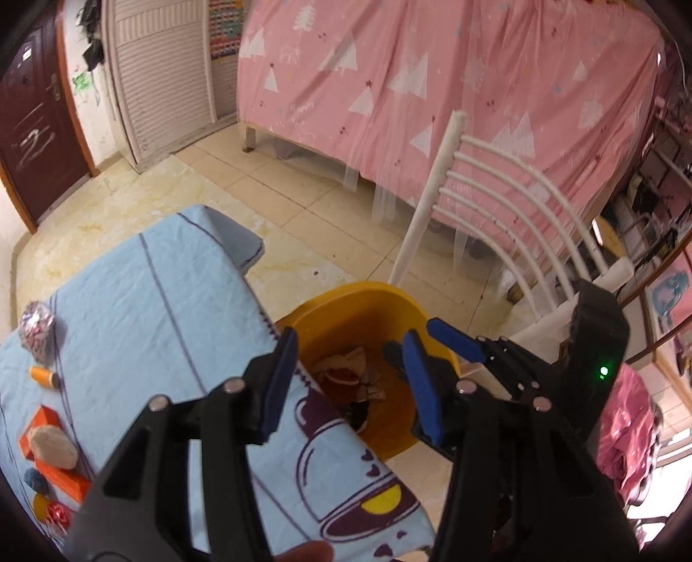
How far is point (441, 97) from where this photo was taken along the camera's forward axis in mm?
850

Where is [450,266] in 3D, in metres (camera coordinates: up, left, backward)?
(0.034, -0.511, -1.285)

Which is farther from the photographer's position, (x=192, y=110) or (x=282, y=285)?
(x=192, y=110)

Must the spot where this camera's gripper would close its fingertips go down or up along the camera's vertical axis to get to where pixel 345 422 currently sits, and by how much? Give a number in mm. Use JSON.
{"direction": "down", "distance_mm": 78}

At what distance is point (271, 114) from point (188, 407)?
1.62m

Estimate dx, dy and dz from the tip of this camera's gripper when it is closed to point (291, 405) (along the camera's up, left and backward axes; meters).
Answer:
(-0.062, 0.042, -0.044)

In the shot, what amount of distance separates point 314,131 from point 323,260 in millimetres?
683

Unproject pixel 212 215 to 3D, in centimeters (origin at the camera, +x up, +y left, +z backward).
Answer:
(7.3, 17.6, -30.3)

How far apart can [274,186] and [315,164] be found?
29.0 cm

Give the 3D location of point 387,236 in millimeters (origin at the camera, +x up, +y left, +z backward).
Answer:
(187, -190, -1339)

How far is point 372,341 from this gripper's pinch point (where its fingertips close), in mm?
359

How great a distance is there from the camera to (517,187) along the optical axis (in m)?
0.33

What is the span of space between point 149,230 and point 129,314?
0.356 ft

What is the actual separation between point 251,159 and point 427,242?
4.124ft

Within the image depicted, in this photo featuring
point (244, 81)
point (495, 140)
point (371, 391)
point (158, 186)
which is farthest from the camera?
point (158, 186)

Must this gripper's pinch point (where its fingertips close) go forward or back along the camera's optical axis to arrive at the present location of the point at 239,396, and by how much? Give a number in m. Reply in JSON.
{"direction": "back", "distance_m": 0.058}

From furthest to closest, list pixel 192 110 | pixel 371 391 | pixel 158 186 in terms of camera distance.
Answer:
1. pixel 192 110
2. pixel 158 186
3. pixel 371 391

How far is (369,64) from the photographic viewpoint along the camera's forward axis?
3.006 feet

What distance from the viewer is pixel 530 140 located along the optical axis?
0.82 metres

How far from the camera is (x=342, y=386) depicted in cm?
45.8

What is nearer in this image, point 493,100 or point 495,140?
point 493,100

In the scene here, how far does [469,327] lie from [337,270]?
651 mm

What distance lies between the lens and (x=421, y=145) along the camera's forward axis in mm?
1002

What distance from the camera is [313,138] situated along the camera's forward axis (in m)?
1.27

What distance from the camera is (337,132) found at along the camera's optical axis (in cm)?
117.6

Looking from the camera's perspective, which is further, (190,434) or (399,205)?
(399,205)

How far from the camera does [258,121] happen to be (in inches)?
54.61
